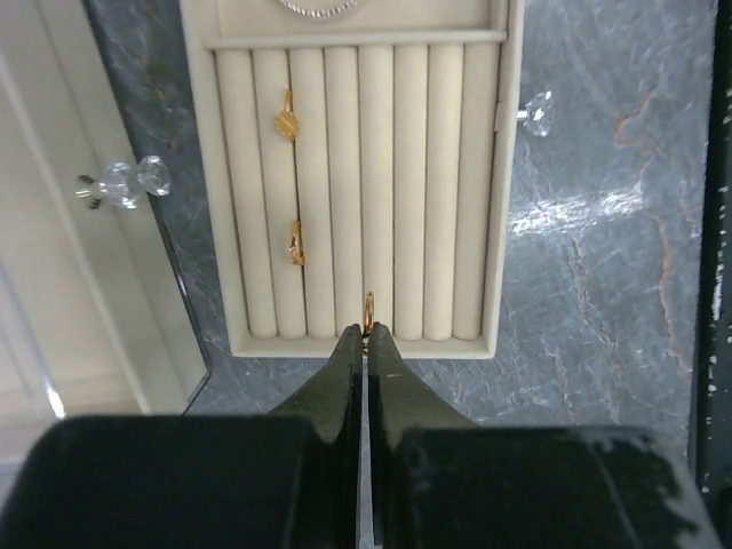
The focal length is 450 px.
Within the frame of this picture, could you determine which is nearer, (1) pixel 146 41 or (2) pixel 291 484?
(2) pixel 291 484

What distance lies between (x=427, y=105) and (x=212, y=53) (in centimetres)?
9.6

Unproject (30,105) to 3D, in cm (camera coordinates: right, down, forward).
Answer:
(-12.1, -6.0, 15.6)

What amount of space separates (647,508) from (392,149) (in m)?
0.188

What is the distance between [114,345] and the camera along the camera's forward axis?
18.4 centimetres

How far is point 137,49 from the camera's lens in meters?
0.207

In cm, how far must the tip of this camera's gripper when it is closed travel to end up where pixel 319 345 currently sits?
8.9

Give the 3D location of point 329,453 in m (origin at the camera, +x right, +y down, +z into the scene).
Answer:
(-0.004, 0.017, 0.043)

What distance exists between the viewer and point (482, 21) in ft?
0.633

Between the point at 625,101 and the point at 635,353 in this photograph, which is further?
the point at 635,353

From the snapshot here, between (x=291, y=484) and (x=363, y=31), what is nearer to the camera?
(x=291, y=484)

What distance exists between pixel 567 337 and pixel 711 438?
11.4cm

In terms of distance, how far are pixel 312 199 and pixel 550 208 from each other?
11.8cm

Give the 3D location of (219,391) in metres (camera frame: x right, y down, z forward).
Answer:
(-0.093, 0.070, 0.271)

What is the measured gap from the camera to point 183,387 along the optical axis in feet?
0.751

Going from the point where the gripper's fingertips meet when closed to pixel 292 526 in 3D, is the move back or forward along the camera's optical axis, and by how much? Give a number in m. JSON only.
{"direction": "back", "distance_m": 0.115}

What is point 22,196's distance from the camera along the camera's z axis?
19.0 centimetres

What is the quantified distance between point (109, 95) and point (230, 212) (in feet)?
0.251

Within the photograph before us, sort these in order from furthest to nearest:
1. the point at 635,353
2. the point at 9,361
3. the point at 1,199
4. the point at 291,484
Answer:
the point at 635,353 > the point at 9,361 > the point at 1,199 > the point at 291,484

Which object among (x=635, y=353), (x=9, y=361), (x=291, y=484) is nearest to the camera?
(x=291, y=484)

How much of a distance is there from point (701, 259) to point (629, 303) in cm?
4.1

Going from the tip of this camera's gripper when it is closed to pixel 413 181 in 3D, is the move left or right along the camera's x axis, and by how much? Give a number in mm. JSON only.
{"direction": "right", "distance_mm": 20}

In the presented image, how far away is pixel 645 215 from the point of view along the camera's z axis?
0.729 feet

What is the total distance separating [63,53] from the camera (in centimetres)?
17.9

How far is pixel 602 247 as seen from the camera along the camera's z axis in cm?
22.9

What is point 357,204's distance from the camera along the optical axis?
213 mm

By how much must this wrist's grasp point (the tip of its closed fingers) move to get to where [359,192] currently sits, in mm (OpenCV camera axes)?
(-4, -58, 62)
